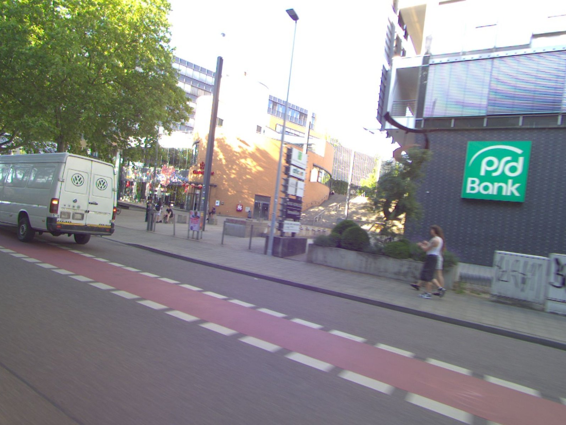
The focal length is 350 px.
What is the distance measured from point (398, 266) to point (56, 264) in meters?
9.17

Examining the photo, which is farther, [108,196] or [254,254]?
[254,254]

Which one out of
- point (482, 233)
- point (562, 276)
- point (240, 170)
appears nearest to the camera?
point (562, 276)

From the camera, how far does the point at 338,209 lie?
5224 centimetres

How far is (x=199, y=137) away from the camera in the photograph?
47504mm

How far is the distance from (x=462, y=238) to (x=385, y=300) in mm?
10667

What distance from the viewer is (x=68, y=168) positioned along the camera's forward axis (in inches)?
366

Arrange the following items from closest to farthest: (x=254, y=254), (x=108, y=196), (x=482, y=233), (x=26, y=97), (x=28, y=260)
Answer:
(x=28, y=260) < (x=108, y=196) < (x=254, y=254) < (x=482, y=233) < (x=26, y=97)

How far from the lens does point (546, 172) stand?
15412mm

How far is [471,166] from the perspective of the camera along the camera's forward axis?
16580 mm

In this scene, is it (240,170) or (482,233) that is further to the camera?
(240,170)

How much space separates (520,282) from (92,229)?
37.7ft

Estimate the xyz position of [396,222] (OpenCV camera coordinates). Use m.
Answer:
(3.79, 0.33, 11.70)

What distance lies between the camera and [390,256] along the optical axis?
36.1ft

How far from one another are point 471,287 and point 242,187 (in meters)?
37.5

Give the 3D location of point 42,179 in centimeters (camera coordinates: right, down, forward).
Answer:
(-674, -90, 976)

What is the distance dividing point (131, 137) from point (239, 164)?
67.5ft

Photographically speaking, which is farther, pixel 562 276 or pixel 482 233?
pixel 482 233

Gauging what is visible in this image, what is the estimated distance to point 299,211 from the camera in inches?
566

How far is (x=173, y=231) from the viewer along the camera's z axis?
1868cm

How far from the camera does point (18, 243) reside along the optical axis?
9884 mm

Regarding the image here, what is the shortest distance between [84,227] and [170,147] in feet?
173

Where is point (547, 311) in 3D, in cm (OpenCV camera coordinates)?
(648, 234, 855)
